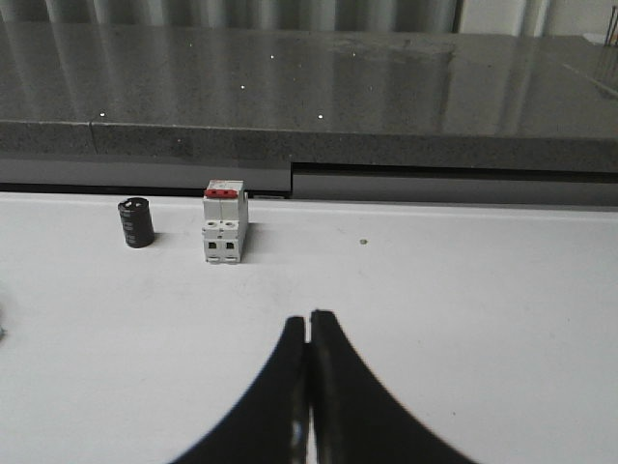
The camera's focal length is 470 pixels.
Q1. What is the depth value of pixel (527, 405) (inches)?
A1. Measured from the camera, pixel (527, 405) is 13.7in away.

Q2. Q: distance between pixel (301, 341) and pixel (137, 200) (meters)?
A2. From pixel (301, 341) to pixel (137, 200) it is 0.440m.

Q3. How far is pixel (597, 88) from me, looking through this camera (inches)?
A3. The depth of pixel (597, 88) is 27.5in.

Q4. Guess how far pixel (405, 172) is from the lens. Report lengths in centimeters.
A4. The camera is separated from pixel (405, 172) by 59.3cm.

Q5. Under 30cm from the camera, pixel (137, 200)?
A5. No

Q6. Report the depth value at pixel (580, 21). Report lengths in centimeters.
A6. From where the picture was taken, pixel (580, 21) is about 103.3cm away.

